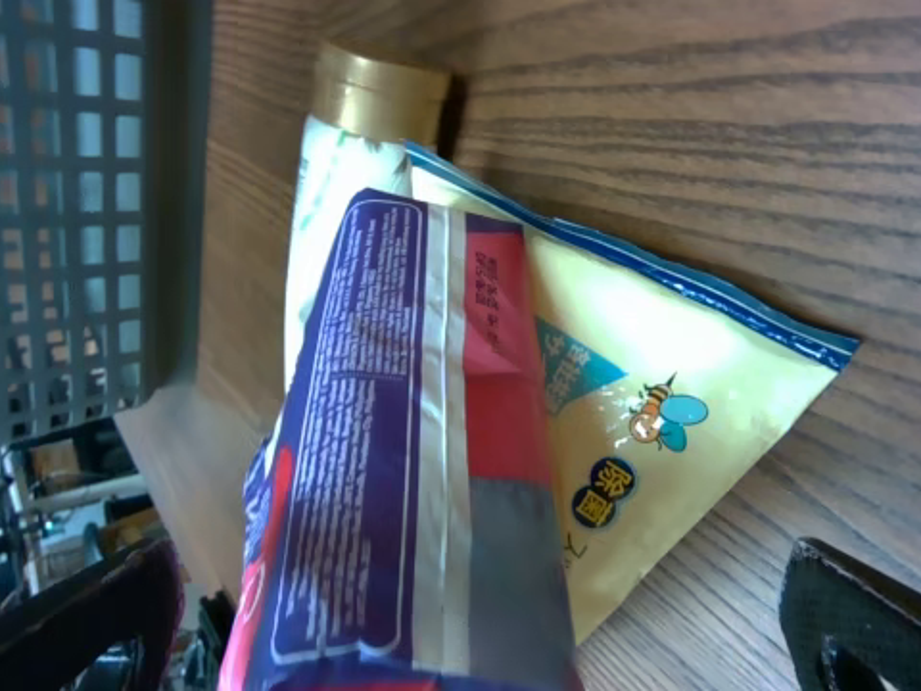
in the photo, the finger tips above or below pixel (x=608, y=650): above
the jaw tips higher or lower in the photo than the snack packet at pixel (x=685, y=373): lower
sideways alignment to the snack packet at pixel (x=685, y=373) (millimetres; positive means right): +51
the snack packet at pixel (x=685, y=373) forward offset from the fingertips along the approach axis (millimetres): 66
